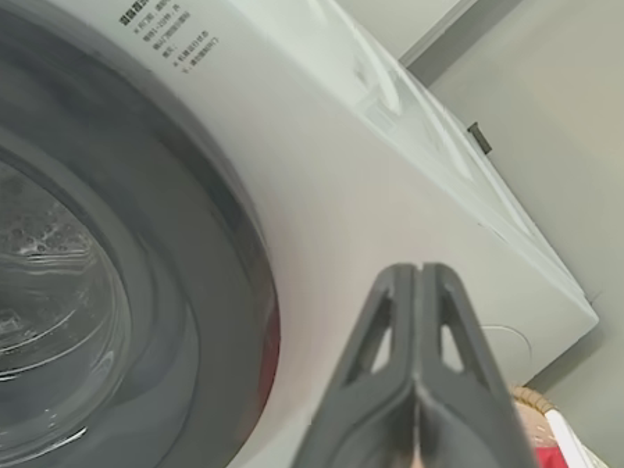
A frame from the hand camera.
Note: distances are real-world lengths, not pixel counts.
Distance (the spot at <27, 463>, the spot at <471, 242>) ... 37.9cm
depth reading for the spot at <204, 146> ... 42.1cm
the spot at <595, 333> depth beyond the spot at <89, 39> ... 20.5cm
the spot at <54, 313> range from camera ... 54.6cm
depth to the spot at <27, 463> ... 56.6cm
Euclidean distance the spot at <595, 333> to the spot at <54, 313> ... 44.7cm
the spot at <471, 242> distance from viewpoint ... 49.9cm
